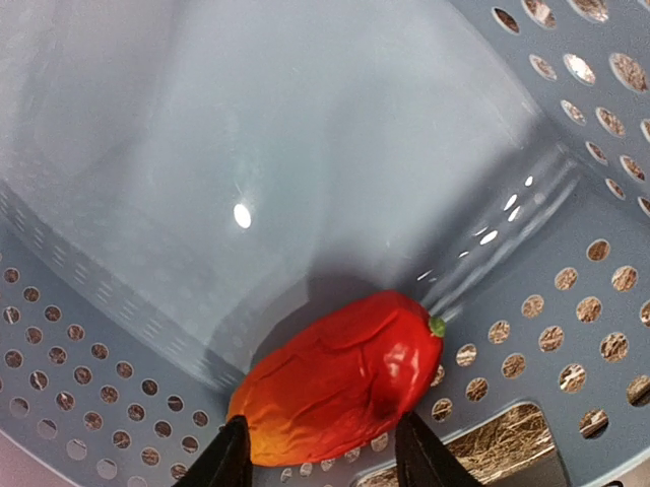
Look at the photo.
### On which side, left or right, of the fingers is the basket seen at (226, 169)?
left

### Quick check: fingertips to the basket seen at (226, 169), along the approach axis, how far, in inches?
1.9 in

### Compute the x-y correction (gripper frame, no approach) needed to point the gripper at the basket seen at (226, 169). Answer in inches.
1.3 in left; 2.5 in up

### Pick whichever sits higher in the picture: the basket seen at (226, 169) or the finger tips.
the basket seen at (226, 169)

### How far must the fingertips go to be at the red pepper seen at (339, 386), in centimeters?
1.4 cm

